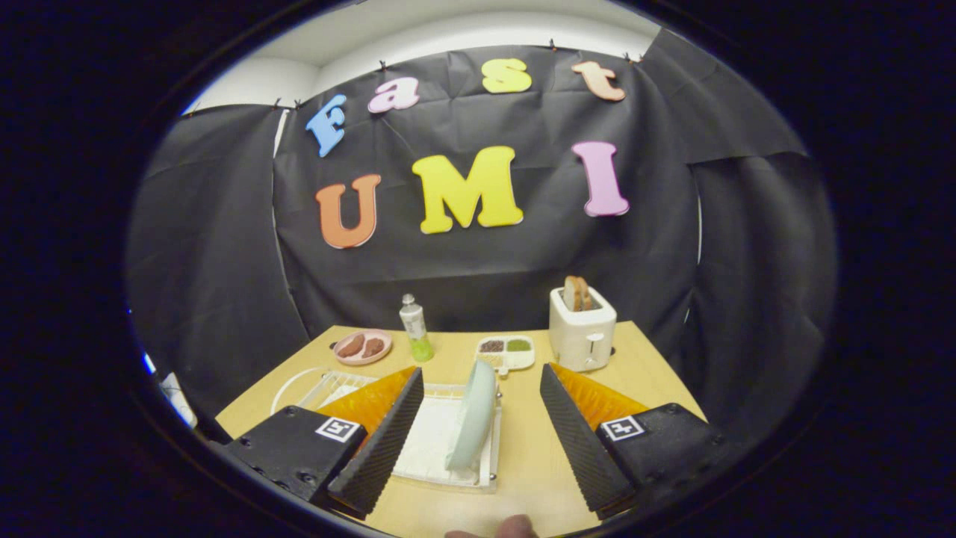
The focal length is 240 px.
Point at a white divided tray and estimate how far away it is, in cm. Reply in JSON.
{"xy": [506, 353], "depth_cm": 60.7}
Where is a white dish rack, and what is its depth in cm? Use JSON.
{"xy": [441, 441], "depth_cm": 31.6}
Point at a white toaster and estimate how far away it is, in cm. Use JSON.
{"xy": [582, 329], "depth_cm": 46.3}
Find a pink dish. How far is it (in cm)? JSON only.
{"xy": [362, 347], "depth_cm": 65.4}
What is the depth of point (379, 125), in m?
0.644
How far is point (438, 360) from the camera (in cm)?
60.7
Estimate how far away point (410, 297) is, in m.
0.607
